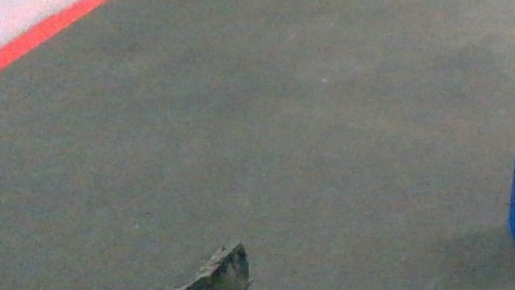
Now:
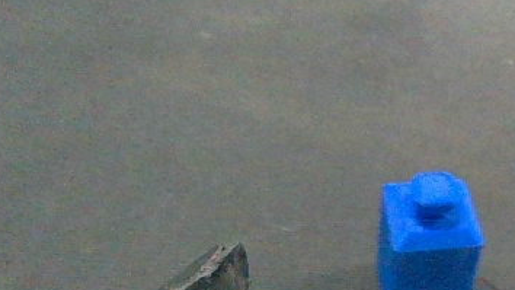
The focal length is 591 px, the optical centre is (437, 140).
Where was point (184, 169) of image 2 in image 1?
[337, 172]
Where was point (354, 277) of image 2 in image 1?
[492, 234]
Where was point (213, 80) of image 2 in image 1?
[340, 111]
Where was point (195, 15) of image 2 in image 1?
[310, 67]
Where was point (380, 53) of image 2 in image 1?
[468, 83]
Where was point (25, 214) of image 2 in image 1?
[228, 208]
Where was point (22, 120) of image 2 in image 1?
[202, 147]
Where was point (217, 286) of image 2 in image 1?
on the gripper
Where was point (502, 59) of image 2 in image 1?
out of view
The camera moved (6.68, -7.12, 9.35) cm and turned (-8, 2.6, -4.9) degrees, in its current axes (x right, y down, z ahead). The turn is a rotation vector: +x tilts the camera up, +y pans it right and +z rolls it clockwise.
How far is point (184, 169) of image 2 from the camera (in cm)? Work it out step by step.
Match in image 1: (337, 172)
Lens distortion: small
With the camera's turn undone = (337, 172) rotated by (8, -2.6, 4.9) degrees = (310, 79)
Shift in x = 310 − 184 = 126 px
Pixels from centre = 310 − 437 = -127 px
Depth = (focal length × move right − pixels from centre × move ahead) / shift = (591 × 6.68 − (-127) × 9.35) / 126 = (3947.88 − (-1187.45)) / 126 = 5135.33 / 126 = 40.8 cm
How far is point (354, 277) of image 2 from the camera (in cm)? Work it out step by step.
Match in image 1: (492, 234)
Lens distortion: small
With the camera's turn undone = (492, 234) rotated by (8, -2.6, 4.9) degrees = (460, 154)
Shift in y = 154 − 277 = -123 px
Pixels from centre = 154 − 140 = 14 px
Depth = (focal length × move down − pixels from centre × move ahead) / shift = (591 × (-7.12) − 14 × 9.35) / (-123) = (-4207.92 − 130.9) / (-123) = -4338.82 / (-123) = 35.3 cm
